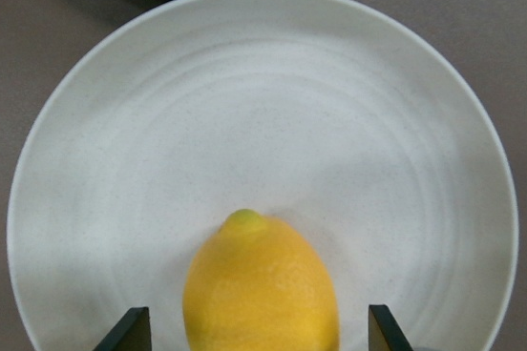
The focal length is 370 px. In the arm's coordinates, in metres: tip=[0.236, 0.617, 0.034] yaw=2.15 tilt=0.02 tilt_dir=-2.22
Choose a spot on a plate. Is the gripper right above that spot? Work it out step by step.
Plate: pixel (284, 102)
Where the gripper would land: (259, 312)
Offset right in the image ≈ 0.013 m
Offset up in the image ≈ 0.095 m
Image right, in the arm's axes = (cos(yaw), sin(yaw)) = (cos(2.15), sin(2.15)) = (-0.547, 0.837)
Image up, in the arm's axes = (-sin(yaw), cos(yaw)) = (-0.837, -0.547)
Move = offset right × image right + offset up × image up = 0.013 × (-0.547, 0.837) + 0.095 × (-0.837, -0.547) = (-0.087, -0.041) m
Target = tip + move = (0.236, 0.617) + (-0.087, -0.041) = (0.149, 0.576) m
Length of the move = √((-0.087)² + (-0.041)²) = 0.096 m
Lined up (within 0.02 m)? 0.096 ≥ 0.02, so no
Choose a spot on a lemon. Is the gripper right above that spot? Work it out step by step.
Lemon: pixel (259, 302)
Where the gripper would land: (259, 312)
Offset right in the image ≈ 0.002 m
Offset up in the image ≈ 0.012 m
Image right, in the arm's axes = (cos(yaw), sin(yaw)) = (cos(2.15), sin(2.15)) = (-0.547, 0.837)
Image up, in the arm's axes = (-sin(yaw), cos(yaw)) = (-0.837, -0.547)
Move = offset right × image right + offset up × image up = 0.002 × (-0.547, 0.837) + 0.012 × (-0.837, -0.547) = (-0.011, -0.005) m
Target = tip + move = (0.236, 0.617) + (-0.011, -0.005) = (0.225, 0.612) m
Length of the move = √((-0.011)² + (-0.005)²) = 0.012 m
Lined up (within 0.02 m)? 0.012 < 0.02, so yes
